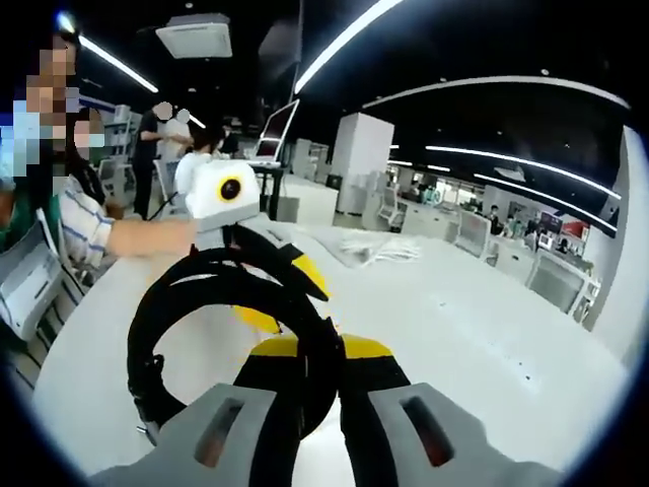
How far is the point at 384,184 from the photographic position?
3858mm

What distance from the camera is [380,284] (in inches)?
15.59

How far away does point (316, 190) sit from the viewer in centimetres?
210.5

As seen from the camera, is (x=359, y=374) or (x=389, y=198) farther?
(x=389, y=198)

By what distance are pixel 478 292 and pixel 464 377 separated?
0.330 meters

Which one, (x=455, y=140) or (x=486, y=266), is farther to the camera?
(x=455, y=140)

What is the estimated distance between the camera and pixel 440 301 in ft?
1.189

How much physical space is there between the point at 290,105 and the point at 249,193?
67.3cm

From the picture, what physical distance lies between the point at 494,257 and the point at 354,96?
4.018 m

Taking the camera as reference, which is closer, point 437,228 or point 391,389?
point 391,389

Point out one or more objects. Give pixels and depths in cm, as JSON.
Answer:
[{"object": "monitor", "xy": [276, 132], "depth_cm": 73.9}]

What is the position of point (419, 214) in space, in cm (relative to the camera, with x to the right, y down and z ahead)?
(131.9, -38.7, 271.7)

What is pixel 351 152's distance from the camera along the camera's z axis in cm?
428.7

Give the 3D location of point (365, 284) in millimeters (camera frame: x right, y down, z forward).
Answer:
(79, 77, 388)

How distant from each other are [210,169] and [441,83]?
349.2cm

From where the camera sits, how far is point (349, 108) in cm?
436.8

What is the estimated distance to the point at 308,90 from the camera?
12.950 feet

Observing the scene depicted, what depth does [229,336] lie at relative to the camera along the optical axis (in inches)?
8.10
